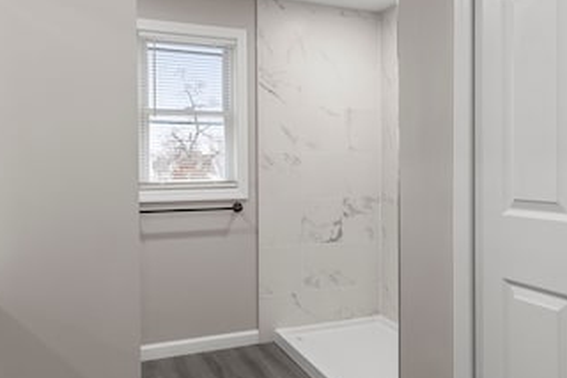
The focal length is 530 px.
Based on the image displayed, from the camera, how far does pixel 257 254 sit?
3809 millimetres

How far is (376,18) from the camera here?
4062mm

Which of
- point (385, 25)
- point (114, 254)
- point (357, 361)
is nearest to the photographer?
point (114, 254)

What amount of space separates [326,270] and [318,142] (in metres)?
0.97

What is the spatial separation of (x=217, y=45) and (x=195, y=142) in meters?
0.70

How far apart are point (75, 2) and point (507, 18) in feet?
4.53

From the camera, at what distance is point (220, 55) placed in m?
3.76

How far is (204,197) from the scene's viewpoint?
3.66 metres

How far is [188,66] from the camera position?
145 inches

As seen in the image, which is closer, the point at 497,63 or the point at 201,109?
the point at 497,63

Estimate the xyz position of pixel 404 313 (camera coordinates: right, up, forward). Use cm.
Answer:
(50, -50, 214)

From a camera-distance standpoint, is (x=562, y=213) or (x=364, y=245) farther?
(x=364, y=245)

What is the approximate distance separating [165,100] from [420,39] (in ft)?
7.05

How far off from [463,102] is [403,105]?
1.32 feet

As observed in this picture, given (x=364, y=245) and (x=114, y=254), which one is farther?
(x=364, y=245)

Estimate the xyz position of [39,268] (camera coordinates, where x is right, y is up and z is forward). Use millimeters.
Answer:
(-765, -247, 1737)

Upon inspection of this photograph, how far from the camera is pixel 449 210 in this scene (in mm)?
1835

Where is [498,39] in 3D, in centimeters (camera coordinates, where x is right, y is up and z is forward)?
(68, 47, 160)

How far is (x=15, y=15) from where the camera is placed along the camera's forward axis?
5.47ft

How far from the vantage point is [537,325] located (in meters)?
1.52

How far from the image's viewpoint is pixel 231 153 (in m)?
3.79

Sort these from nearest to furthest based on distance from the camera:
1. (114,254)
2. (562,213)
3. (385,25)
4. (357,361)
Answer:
(562,213), (114,254), (357,361), (385,25)

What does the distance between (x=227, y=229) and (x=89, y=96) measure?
2070mm
